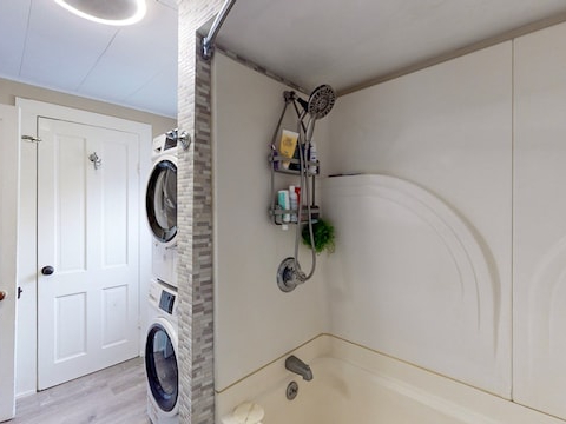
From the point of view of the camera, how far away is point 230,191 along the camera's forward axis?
122cm

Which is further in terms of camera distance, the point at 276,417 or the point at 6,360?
the point at 6,360

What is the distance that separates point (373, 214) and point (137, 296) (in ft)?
7.80

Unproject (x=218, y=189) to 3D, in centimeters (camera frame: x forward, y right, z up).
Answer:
(119, -28, 10)

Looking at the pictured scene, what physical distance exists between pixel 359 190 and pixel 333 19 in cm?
84

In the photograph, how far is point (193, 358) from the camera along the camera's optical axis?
44.2 inches

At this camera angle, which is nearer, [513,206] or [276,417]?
[513,206]

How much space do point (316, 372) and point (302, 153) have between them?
50.3 inches

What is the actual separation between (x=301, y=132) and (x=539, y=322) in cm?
134

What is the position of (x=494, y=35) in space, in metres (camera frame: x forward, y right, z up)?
(1.18, 0.92, 0.76)

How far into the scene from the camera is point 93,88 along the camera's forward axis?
2268 millimetres

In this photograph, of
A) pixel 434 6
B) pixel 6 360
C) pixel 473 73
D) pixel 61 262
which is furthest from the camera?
pixel 61 262

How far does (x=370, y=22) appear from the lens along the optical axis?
3.67ft

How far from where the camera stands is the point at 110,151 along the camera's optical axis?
8.35 feet

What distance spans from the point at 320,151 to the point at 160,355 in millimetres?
1550

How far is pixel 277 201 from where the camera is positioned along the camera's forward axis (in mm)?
1385

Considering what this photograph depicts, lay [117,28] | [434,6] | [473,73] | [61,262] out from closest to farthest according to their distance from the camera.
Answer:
1. [434,6]
2. [473,73]
3. [117,28]
4. [61,262]

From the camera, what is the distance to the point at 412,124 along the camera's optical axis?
1414 mm

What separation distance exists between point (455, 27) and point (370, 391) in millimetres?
1803

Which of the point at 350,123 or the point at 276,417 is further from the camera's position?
the point at 350,123

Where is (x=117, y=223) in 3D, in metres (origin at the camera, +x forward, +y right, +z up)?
(2.60, -1.56, -0.11)

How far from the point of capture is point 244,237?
50.4 inches

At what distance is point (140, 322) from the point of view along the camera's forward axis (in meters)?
2.70
